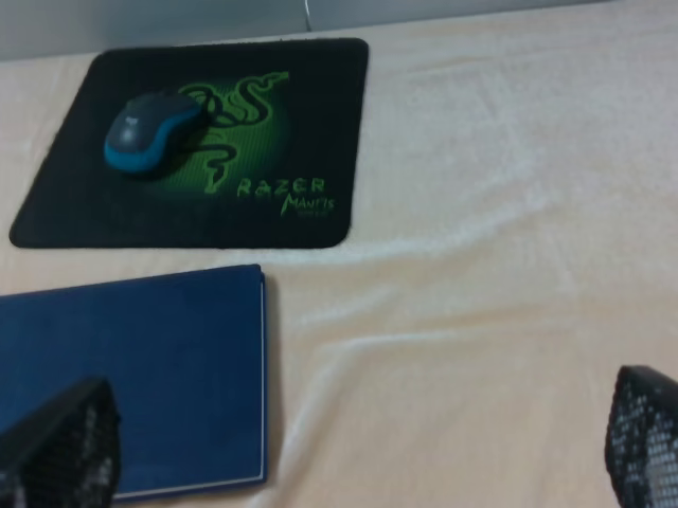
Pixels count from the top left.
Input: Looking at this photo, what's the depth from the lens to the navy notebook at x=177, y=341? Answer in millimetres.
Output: Looks like 430 mm.
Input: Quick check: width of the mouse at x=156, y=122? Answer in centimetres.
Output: 5.8 cm wide.
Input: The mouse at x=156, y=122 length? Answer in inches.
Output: Roughly 3.8 in.
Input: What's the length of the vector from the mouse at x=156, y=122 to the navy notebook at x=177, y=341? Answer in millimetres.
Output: It comes to 213 mm.
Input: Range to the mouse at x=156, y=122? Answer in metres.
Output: Somewhere near 0.547 m.
